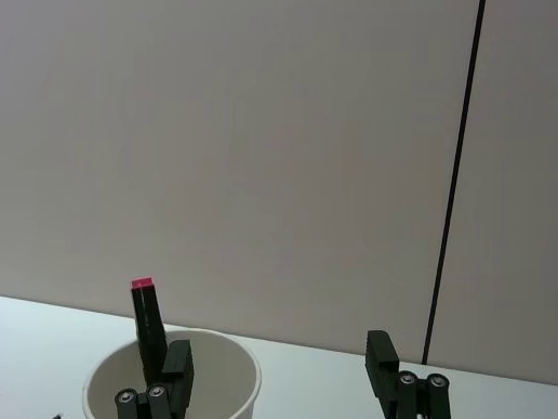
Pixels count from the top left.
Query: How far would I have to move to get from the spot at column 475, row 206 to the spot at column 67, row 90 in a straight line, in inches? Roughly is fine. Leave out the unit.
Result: 15
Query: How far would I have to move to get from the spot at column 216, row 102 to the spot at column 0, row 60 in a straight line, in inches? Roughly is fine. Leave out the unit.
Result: 9
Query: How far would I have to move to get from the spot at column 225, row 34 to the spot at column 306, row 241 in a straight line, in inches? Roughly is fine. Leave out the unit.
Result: 8
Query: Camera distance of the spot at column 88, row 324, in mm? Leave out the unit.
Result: 458
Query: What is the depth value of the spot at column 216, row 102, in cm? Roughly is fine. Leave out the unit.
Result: 38
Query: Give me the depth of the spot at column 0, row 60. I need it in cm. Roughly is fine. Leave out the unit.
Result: 41
